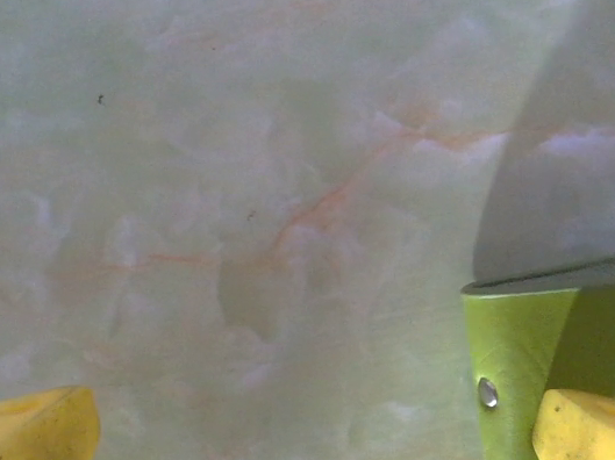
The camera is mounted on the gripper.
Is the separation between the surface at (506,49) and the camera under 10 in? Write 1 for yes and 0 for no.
1
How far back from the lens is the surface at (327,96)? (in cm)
around 10.6 cm
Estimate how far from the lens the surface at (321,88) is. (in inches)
around 4.2 in
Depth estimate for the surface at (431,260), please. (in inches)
around 4.1 in
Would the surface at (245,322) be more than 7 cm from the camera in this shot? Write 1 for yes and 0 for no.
1
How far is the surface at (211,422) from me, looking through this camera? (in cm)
around 10.4 cm
